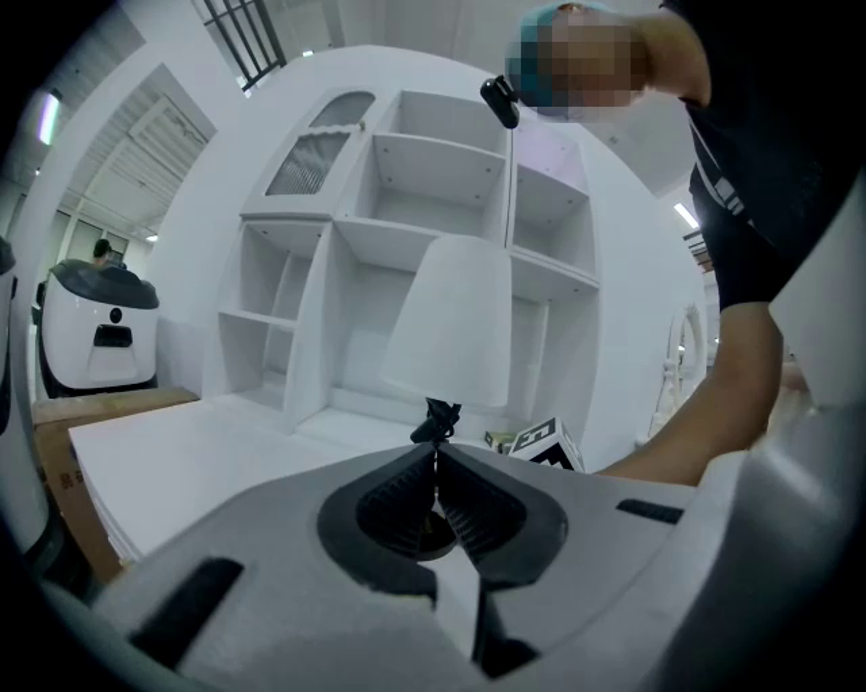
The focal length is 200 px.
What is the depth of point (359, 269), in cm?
63.5
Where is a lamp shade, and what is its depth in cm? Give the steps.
Location: (455, 325)
Edge pixels: (401, 308), (511, 328)
Size in the image = √((511 − 401)² + (328 − 308)²) = 112 px
Actual size ≈ 11.1 cm
Distance = focal length × actual size / size in the image = 200 × 11.1 / 112 = 19.8 cm
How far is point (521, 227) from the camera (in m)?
0.689
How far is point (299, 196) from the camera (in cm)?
37.6
